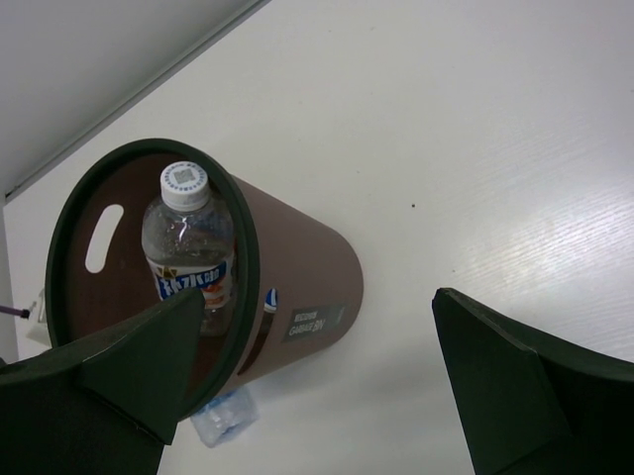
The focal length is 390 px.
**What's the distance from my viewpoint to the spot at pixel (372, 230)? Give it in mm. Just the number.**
451

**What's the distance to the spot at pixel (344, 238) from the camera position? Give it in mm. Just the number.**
459

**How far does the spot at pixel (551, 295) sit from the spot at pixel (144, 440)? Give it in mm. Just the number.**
372

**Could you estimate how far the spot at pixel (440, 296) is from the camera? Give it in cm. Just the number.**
14.4

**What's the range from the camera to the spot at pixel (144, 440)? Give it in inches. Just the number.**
4.0

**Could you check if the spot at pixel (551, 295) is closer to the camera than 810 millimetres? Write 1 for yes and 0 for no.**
1

